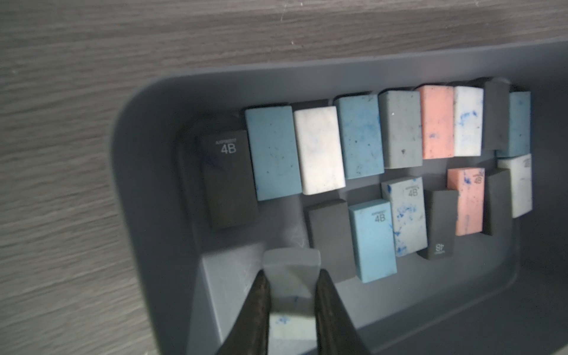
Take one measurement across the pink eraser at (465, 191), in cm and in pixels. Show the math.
True size: about 4.6 cm
Edge pixels: (465, 167), (465, 234)
Size in pixels = 234 - 167 = 67 px
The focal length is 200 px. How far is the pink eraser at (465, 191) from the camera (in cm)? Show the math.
Distance = focal length * true size / size in pixels = 200 * 4.6 / 67 = 13.7 cm
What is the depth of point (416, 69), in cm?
9.8
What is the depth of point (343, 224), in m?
0.118
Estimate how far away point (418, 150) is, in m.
0.126
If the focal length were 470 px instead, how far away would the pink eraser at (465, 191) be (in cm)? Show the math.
Distance = focal length * true size / size in pixels = 470 * 4.6 / 67 = 32.3 cm
